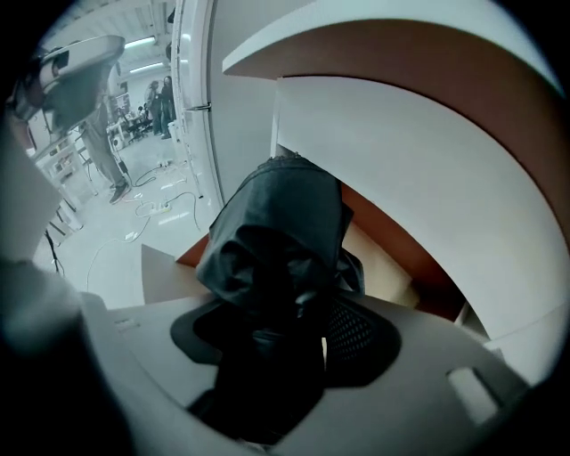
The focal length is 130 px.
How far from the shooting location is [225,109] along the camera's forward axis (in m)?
0.332

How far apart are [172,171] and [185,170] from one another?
0.592 feet

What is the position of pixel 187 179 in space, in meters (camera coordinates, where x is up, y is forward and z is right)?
(0.456, 1.158, -1.001)

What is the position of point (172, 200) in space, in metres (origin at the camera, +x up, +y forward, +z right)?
(0.197, 0.935, -0.960)

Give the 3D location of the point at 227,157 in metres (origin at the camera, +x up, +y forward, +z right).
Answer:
(0.254, 0.456, -0.220)

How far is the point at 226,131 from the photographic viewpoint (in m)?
0.387

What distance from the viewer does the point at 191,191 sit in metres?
1.049

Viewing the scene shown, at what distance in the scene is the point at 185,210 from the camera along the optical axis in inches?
35.62

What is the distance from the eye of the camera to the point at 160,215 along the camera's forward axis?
2.671ft

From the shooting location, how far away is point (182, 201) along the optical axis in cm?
95.1

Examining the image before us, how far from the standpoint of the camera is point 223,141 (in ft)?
1.334

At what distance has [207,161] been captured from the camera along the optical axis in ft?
1.394

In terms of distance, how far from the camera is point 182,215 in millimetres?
872
